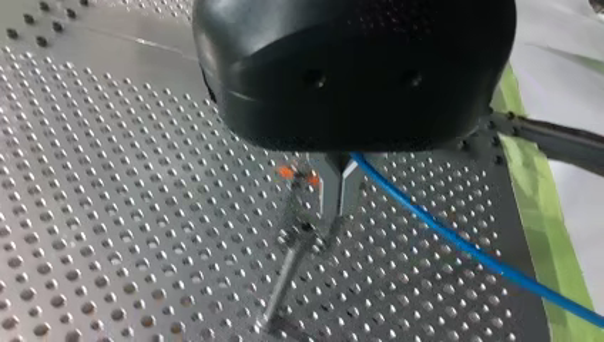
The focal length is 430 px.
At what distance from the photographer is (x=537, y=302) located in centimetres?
37.0

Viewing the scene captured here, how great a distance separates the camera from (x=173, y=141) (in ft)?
1.304

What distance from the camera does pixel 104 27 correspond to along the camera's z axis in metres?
0.480

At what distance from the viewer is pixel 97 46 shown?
459 millimetres

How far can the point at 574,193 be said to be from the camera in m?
0.467

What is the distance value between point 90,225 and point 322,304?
0.606 feet

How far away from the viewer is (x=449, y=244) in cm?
39.1

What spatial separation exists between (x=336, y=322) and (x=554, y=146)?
37.8 cm

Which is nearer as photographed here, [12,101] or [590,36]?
[12,101]

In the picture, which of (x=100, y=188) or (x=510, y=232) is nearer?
(x=100, y=188)

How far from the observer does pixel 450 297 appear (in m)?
0.355

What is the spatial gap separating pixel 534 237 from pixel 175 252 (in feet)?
1.086

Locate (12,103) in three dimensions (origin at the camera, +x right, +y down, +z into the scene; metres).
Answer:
(-0.262, -0.072, 0.385)

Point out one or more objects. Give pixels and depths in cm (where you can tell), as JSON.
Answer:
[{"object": "thin blue cable", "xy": [456, 241]}, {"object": "orange-tabbed fork clip", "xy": [297, 174], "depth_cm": 40.3}]

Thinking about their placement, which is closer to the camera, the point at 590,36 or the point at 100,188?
the point at 100,188

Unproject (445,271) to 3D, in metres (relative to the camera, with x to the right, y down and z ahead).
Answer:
(0.118, 0.074, 0.370)

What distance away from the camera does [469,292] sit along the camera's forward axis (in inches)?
14.27

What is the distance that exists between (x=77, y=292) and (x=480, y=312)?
304 millimetres
